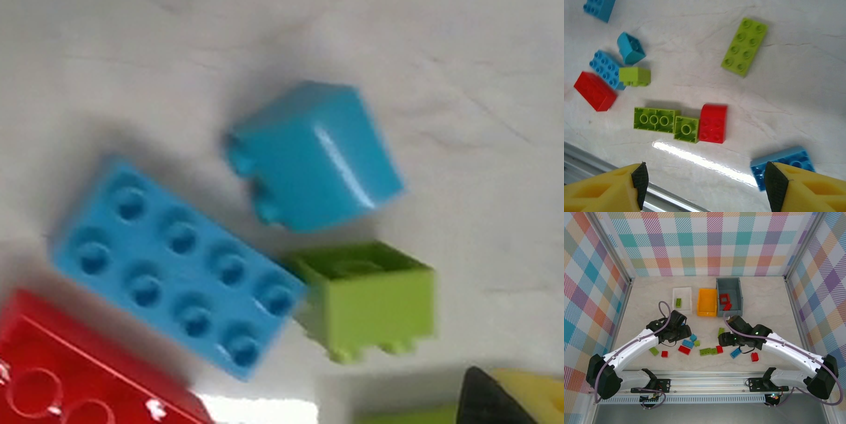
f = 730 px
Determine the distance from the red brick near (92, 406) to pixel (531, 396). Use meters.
Best guess: 0.131 metres.
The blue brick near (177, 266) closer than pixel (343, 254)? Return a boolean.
True
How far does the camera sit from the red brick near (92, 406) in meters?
The red brick near (92, 406) sits about 0.187 metres away.
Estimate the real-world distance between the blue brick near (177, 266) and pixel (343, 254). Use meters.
Roughly 0.055 metres in a straight line.
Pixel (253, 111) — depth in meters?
Depth: 0.208 metres.
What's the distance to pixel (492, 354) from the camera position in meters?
Estimated at 0.255 metres.
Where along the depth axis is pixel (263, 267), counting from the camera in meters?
I'd estimate 0.198 metres.
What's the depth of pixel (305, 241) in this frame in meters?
Approximately 0.222 metres.
